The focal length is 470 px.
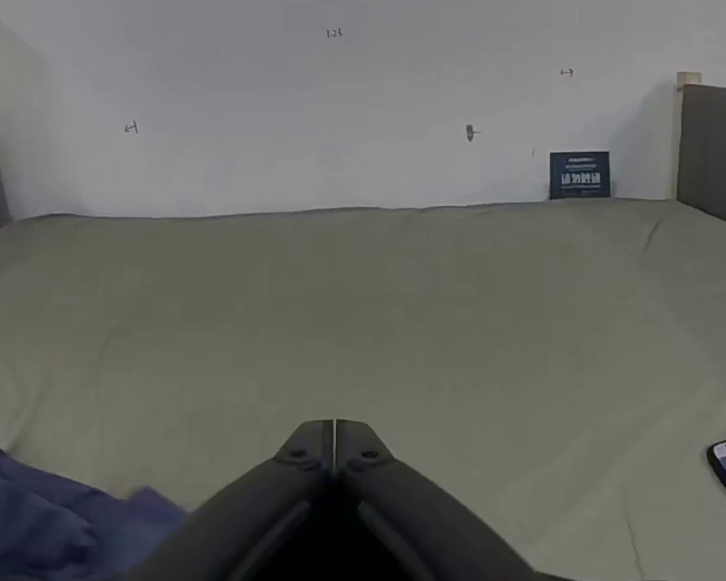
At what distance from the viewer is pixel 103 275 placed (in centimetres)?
88.3

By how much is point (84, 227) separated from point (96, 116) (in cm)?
35.1

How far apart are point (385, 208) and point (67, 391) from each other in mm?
883

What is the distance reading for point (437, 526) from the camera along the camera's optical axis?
7.5 cm

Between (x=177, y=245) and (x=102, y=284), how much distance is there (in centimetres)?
23.8

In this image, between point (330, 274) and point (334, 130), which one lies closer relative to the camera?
point (330, 274)

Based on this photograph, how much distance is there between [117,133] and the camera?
125.0cm

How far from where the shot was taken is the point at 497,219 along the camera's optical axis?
107.1 centimetres

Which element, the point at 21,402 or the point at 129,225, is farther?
the point at 129,225

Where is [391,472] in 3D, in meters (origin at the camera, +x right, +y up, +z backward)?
(0.006, -0.037, -0.092)

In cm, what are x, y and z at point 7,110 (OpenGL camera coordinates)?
(-123.3, 57.8, -124.3)

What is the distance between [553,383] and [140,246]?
93.5 cm

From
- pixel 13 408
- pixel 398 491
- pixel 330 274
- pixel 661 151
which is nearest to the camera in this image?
pixel 398 491

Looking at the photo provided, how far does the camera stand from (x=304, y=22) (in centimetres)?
108.0

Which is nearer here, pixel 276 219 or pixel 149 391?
pixel 149 391

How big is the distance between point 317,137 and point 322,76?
0.538 feet

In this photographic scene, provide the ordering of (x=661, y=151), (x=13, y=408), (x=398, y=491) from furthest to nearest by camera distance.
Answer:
(x=661, y=151), (x=13, y=408), (x=398, y=491)

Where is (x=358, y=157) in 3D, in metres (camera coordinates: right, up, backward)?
(-0.010, 0.352, -1.226)

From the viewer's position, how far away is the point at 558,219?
1.032m

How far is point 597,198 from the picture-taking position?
3.817ft

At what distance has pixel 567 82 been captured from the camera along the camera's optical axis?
1.093 metres

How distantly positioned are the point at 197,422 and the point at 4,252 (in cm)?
96.6

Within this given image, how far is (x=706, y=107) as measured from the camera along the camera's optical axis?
89.0 cm
